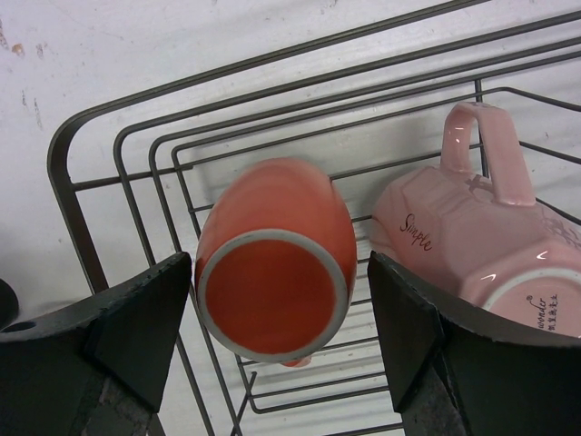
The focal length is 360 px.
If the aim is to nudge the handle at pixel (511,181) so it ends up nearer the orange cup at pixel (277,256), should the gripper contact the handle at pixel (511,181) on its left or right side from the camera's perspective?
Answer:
right
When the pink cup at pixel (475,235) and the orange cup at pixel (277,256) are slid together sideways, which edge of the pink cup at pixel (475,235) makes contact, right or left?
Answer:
left
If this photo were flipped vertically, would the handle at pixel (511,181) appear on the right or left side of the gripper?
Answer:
right
